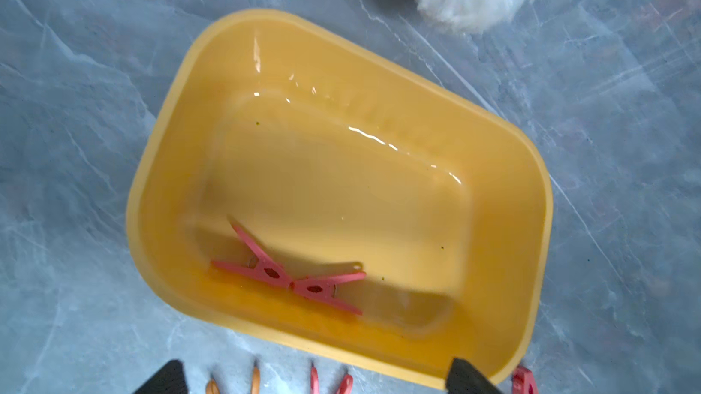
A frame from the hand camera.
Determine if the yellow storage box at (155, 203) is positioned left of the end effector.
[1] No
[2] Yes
2

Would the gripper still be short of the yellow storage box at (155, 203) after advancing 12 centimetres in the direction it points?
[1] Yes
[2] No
2

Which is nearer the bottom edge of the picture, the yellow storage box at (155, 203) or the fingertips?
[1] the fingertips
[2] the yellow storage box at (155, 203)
1

